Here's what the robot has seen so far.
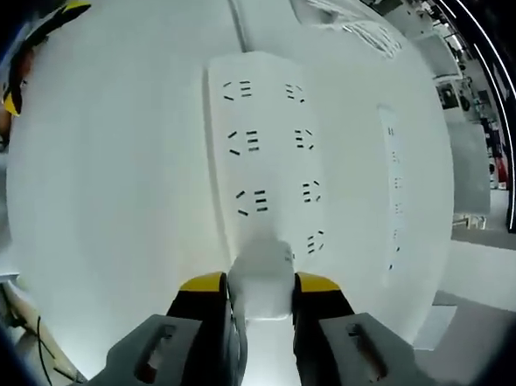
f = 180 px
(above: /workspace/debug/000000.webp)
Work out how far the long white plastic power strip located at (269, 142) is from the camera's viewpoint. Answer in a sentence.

The depth of the long white plastic power strip located at (269, 142) is 0.134 meters.

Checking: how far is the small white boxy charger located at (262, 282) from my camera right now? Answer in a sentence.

The camera sees the small white boxy charger located at (262, 282) at a depth of 0.088 meters.

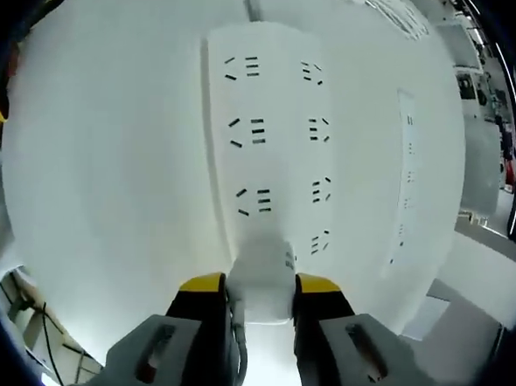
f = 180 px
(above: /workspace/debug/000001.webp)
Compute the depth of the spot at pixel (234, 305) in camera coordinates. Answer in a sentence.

The camera sees the spot at pixel (234, 305) at a depth of 0.083 meters.

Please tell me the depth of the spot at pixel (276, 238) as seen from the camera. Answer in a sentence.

From where the picture was taken, the spot at pixel (276, 238) is about 0.132 meters away.

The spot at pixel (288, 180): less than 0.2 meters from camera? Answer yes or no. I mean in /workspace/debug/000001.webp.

yes

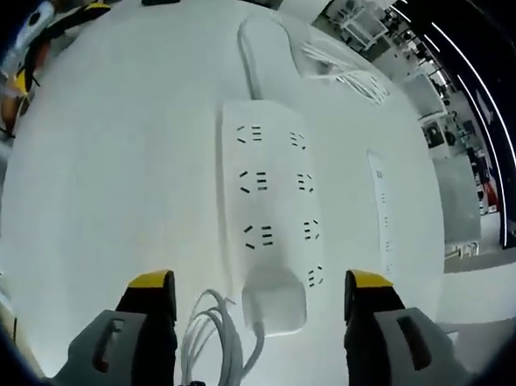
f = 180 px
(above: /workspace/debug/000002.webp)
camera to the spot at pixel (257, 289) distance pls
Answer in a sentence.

The spot at pixel (257, 289) appears at a camera distance of 0.087 meters.

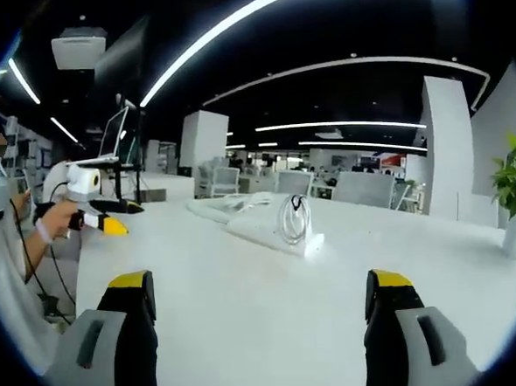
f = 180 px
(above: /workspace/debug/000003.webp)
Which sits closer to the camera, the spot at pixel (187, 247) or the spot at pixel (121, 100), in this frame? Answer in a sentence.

Between the spot at pixel (187, 247) and the spot at pixel (121, 100), the one that comes first in depth is the spot at pixel (187, 247).

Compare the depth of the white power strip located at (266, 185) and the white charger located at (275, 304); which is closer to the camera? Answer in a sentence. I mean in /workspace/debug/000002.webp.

In the comparison between the white power strip located at (266, 185) and the white charger located at (275, 304), the closer to the camera is the white charger.

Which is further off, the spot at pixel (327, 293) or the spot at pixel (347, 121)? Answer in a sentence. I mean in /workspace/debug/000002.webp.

Of the spot at pixel (327, 293) and the spot at pixel (347, 121), the one sitting further away is the spot at pixel (347, 121).

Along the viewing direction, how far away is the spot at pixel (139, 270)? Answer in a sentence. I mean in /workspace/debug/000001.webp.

Looking through the camera, the spot at pixel (139, 270) is about 0.139 meters away.

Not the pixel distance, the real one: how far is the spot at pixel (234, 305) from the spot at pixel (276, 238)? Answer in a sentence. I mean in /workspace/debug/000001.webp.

Between the spot at pixel (234, 305) and the spot at pixel (276, 238), the distance is 0.061 meters.

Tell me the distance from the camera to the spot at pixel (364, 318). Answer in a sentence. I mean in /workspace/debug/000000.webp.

The spot at pixel (364, 318) appears at a camera distance of 0.055 meters.

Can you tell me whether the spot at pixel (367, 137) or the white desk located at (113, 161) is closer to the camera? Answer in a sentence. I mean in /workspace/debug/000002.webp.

In the depth comparison of the spot at pixel (367, 137) and the white desk located at (113, 161), the closer one is the white desk located at (113, 161).

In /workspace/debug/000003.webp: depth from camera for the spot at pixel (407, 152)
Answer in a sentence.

The camera sees the spot at pixel (407, 152) at a depth of 3.357 meters.

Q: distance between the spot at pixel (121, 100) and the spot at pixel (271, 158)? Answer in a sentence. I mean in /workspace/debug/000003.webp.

The straight-line distance between the spot at pixel (121, 100) and the spot at pixel (271, 158) is 4.596 meters.

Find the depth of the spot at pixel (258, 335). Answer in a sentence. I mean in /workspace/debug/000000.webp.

As far as I can tell, the spot at pixel (258, 335) is 0.172 meters from the camera.

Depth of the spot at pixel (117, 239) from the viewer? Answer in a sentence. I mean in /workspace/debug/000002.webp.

The image puts the spot at pixel (117, 239) at a depth of 0.125 meters.

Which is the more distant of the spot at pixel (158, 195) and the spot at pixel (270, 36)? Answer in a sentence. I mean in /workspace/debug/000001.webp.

Of the spot at pixel (158, 195) and the spot at pixel (270, 36), the one farther from the camera is the spot at pixel (158, 195).

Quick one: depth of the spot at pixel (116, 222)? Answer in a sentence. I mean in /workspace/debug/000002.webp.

The spot at pixel (116, 222) appears at a camera distance of 0.128 meters.

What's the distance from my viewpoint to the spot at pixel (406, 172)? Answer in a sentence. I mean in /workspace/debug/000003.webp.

The distance between the lens and the spot at pixel (406, 172) is 3.265 meters.

